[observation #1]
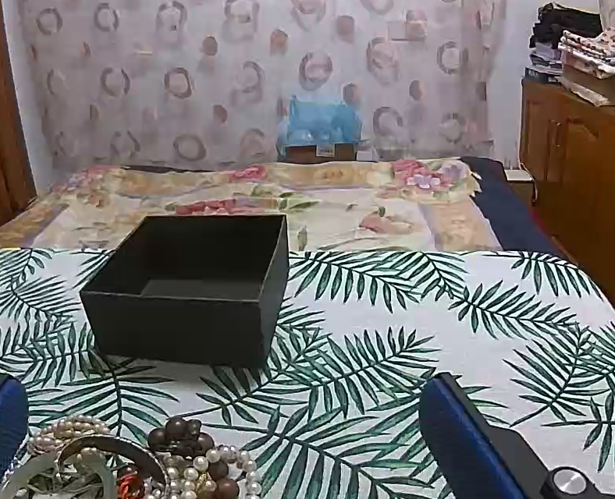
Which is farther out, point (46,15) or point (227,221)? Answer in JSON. {"estimate": "point (46,15)"}
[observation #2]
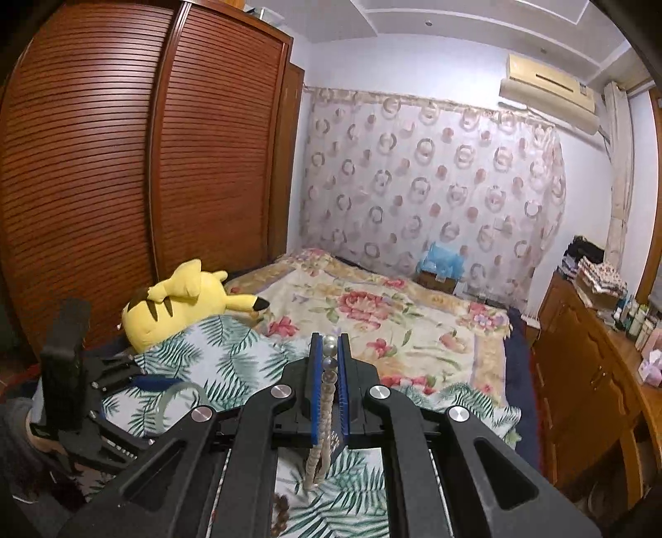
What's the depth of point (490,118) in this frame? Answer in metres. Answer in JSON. {"estimate_m": 1.37}
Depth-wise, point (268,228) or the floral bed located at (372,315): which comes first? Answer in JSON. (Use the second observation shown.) {"estimate": "floral bed located at (372,315)"}
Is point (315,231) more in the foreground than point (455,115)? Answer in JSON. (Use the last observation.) {"estimate": false}
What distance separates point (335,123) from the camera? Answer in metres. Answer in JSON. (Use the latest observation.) {"estimate_m": 1.97}
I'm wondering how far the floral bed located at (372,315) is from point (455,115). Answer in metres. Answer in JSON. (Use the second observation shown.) {"estimate_m": 1.67}
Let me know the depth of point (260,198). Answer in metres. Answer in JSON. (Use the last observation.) {"estimate_m": 1.35}
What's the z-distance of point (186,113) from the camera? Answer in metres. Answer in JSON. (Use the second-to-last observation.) {"estimate_m": 2.14}
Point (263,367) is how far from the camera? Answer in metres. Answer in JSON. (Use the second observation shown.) {"estimate_m": 0.43}
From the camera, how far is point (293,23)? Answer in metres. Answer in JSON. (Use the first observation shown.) {"estimate_m": 1.98}
